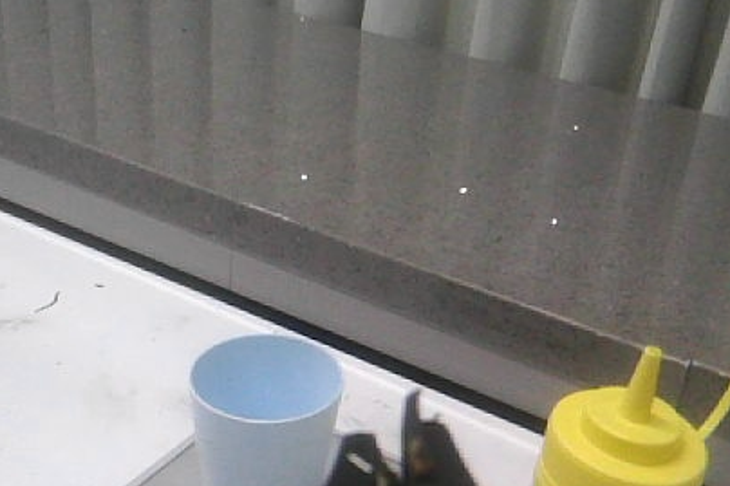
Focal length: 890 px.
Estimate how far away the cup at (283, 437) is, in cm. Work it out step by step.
Physical size ~ 6.4 cm
Opposite edges: (196, 437), (331, 437)
Apparent size = 331 - 196 = 135 px
Depth = focal length * physical size / apparent size = 890 * 6.4 / 135 = 42.2 cm
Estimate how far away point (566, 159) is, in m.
0.88
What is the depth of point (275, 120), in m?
0.89
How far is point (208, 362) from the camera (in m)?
0.44
